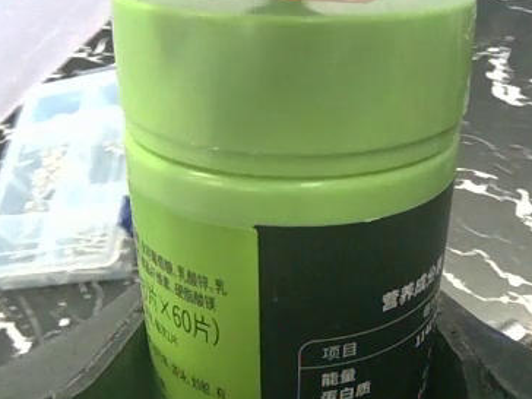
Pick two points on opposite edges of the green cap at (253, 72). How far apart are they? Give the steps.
Actual span: about 4.4 cm
Edges: (119, 72), (469, 72)
Apparent span = 469 - 119 = 350 px
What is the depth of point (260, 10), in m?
0.068
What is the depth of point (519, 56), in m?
0.517
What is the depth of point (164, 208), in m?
0.080
